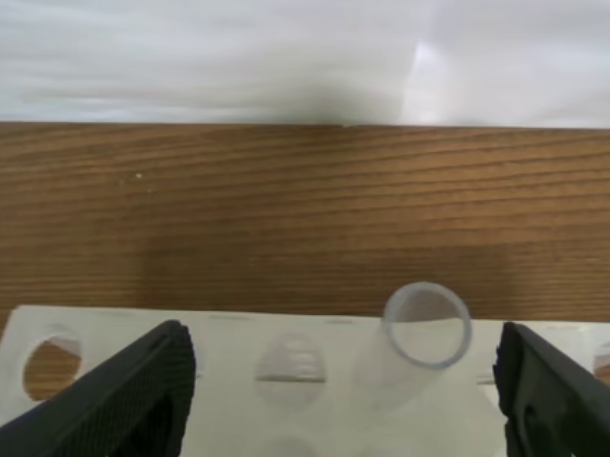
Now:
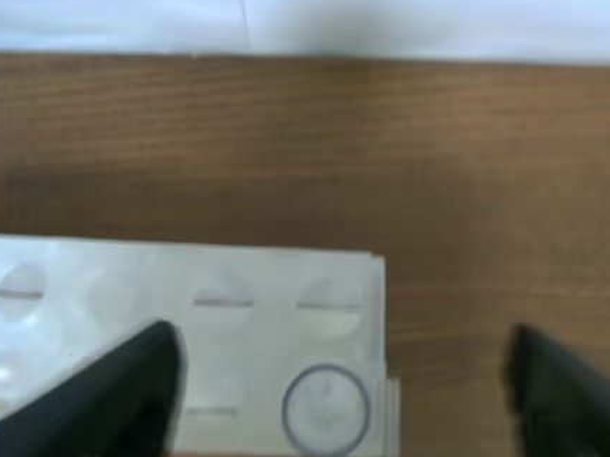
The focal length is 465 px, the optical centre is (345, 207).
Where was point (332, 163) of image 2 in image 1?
[496, 231]
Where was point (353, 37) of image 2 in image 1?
[504, 108]
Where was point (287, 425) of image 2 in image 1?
out of view
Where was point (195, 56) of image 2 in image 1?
[345, 126]
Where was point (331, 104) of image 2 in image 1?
[484, 172]
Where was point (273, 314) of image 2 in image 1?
hidden
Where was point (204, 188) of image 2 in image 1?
[373, 256]
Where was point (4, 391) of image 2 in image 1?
out of view
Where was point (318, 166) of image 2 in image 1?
[483, 234]
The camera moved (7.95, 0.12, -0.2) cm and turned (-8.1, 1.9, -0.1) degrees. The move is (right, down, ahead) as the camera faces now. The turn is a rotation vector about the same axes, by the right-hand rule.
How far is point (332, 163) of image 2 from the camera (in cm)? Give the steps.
Match in image 1: (496, 231)
Lens distortion: small
With the camera's turn undone = (496, 231) rotated by (8.1, -1.9, 0.1) degrees = (479, 165)
Parallax in x = 479 - 332 = 147 px
Pixels from centre = 479 - 345 = 134 px
Depth = (focal length * move right - pixels from centre * move ahead) / parallax = (465 * 7.95 - 134 * (-0.2)) / 147 = (3696.75 - (-26.8)) / 147 = 3723.55 / 147 = 25.3 cm
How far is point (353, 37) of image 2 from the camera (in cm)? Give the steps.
Match in image 1: (504, 108)
Lens distortion: small
With the camera's turn undone = (504, 108) rotated by (8.1, -1.9, 0.1) degrees = (493, 38)
Parallax in x = 493 - 353 = 140 px
Pixels from centre = 493 - 345 = 148 px
Depth = (focal length * move right - pixels from centre * move ahead) / parallax = (465 * 7.95 - 148 * (-0.2)) / 140 = (3696.75 - (-29.6)) / 140 = 3726.35 / 140 = 26.6 cm
